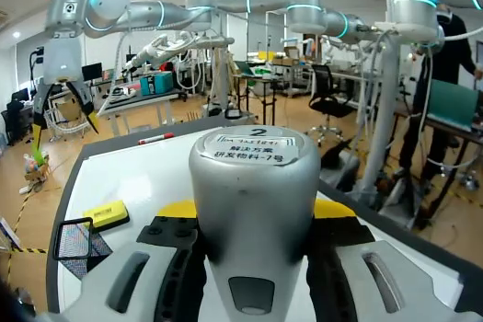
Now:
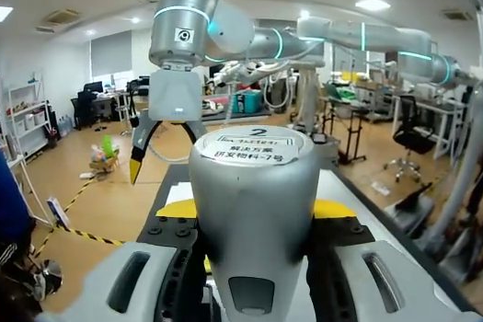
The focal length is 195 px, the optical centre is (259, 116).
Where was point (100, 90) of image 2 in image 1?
[26, 98]
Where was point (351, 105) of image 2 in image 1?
[263, 78]
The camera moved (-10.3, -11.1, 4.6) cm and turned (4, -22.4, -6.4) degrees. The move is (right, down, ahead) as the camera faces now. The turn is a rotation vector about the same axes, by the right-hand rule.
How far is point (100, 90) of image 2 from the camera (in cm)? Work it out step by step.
Match in image 1: (26, 98)
Lens distortion: too large to triangulate
Estimated depth ≈ 414.1 cm
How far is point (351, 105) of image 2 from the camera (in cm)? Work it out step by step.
Match in image 1: (263, 78)
Lens distortion: too large to triangulate
Estimated depth ≈ 209.6 cm
